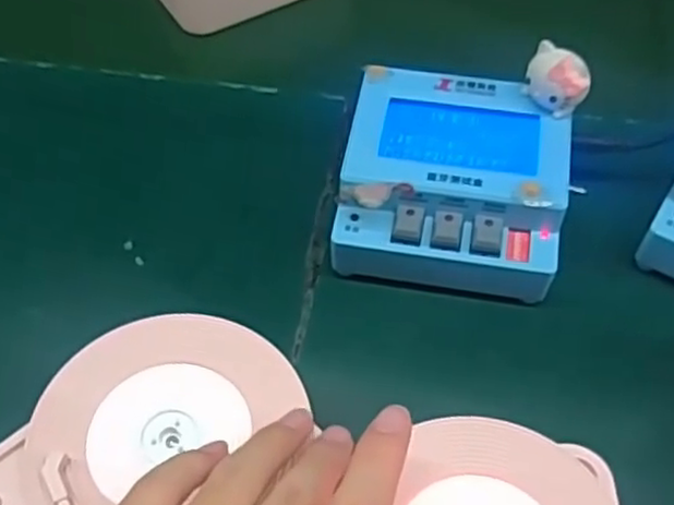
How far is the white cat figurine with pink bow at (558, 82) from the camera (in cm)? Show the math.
Endpoints: (528, 64), (587, 96)
Physical span ≈ 3.1 cm
Apparent span = √((587 − 528)² + (96 − 64)²) = 67 px
Focal length ≈ 740 px
Distance = focal length × physical span ÷ apparent span = 740 × 3.1 ÷ 67 = 34.2 cm
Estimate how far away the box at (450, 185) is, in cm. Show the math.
Endpoints: (339, 167), (569, 202)
Physical span ≈ 11.1 cm
Apparent span = √((569 − 339)² + (202 − 167)²) = 233 px
Distance = focal length × physical span ÷ apparent span = 740 × 11.1 ÷ 233 = 35.3 cm
